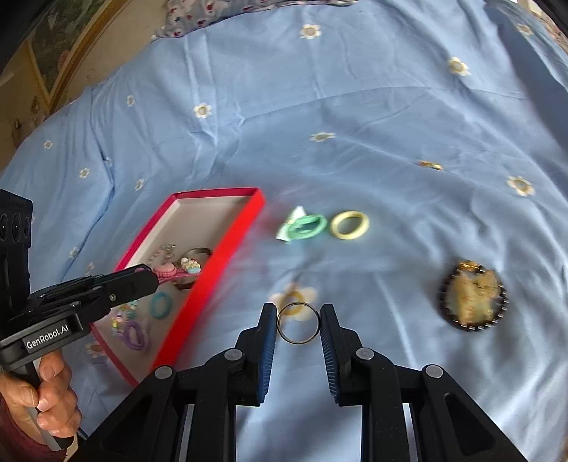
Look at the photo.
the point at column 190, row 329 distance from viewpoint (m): 0.212
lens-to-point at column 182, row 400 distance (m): 0.059
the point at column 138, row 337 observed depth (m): 0.219
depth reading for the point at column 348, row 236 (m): 0.225
